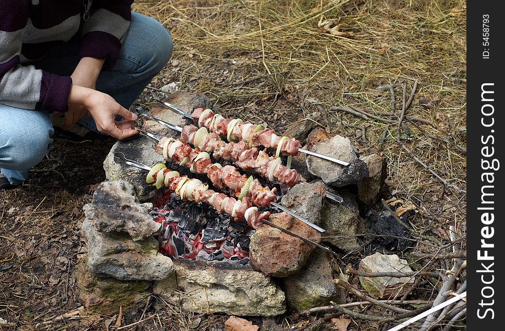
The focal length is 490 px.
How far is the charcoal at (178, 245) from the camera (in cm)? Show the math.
Endpoints: (174, 235), (181, 255)
True size ≈ 11.3 cm
Apparent size = √((181 − 174)² + (255 − 235)²) = 21 px
Distance = focal length × true size / apparent size = 490 × 11.3 / 21 = 263.7 cm
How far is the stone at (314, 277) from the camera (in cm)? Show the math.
Endpoints: (314, 251), (328, 304)
True size ≈ 26.9 cm
Apparent size = √((328 − 314)² + (304 − 251)²) = 55 px
Distance = focal length × true size / apparent size = 490 × 26.9 / 55 = 239.7 cm
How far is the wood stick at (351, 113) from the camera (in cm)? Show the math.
Endpoints: (330, 107), (369, 118)
True size ≈ 30.3 cm
Apparent size = √((369 − 330)² + (118 − 107)²) = 41 px
Distance = focal length × true size / apparent size = 490 × 30.3 / 41 = 362.1 cm
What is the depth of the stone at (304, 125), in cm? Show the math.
Endpoints: (316, 111), (296, 139)
True size ≈ 20.5 cm
Apparent size = √((316 − 296)² + (139 − 111)²) = 34 px
Distance = focal length × true size / apparent size = 490 × 20.5 / 34 = 295.4 cm
